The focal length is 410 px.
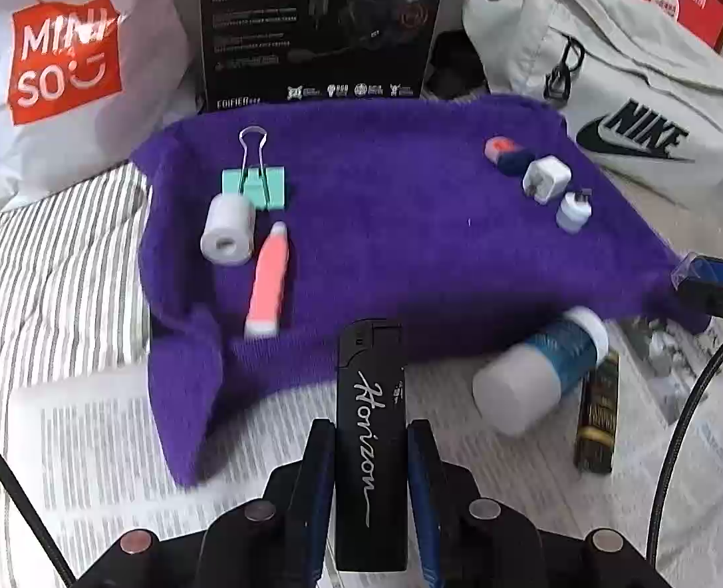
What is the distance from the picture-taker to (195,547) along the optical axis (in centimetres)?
6.9

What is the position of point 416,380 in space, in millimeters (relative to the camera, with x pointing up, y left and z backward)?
(-43, -27, -198)

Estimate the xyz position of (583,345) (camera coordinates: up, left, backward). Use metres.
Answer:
(-0.024, -0.110, -0.179)

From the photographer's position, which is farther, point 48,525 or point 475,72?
point 475,72

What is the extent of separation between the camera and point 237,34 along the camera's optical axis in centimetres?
27.9

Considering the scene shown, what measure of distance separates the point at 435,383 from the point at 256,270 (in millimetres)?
116

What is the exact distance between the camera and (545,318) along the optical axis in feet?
0.657

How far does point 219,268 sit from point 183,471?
11.9 cm

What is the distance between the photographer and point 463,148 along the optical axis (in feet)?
1.074

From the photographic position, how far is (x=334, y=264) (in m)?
0.234

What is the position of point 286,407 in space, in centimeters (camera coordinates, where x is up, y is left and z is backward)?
(-5.2, 3.5, -18.2)

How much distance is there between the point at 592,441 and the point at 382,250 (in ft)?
0.527

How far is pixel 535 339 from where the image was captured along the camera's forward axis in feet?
0.603

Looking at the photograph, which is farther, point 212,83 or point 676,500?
point 212,83

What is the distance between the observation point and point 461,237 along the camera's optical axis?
26.0 cm

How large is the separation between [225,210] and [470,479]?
18.7 cm

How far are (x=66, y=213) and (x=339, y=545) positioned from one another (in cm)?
30.2

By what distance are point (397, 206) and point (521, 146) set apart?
157 millimetres

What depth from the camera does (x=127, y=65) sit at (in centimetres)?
21.3

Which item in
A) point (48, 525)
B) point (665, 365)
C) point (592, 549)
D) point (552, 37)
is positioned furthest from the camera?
point (552, 37)

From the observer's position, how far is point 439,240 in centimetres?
25.5

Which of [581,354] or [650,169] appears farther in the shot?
[650,169]

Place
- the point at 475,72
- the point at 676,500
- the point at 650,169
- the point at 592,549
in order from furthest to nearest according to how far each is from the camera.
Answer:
the point at 475,72 > the point at 650,169 > the point at 676,500 > the point at 592,549
